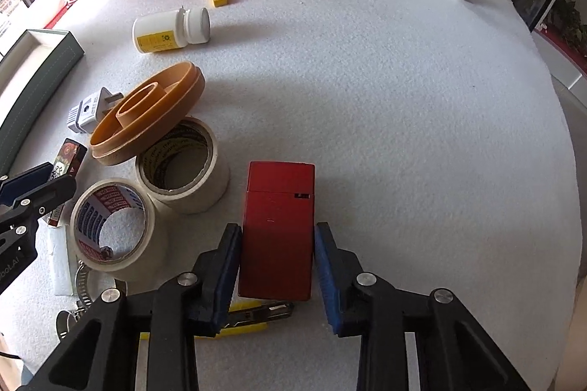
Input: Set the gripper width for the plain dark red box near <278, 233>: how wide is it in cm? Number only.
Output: 3.2
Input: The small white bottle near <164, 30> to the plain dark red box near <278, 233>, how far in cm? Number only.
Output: 17.5
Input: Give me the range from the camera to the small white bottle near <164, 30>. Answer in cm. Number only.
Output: 17.3
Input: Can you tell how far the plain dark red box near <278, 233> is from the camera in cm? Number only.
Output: 11.5
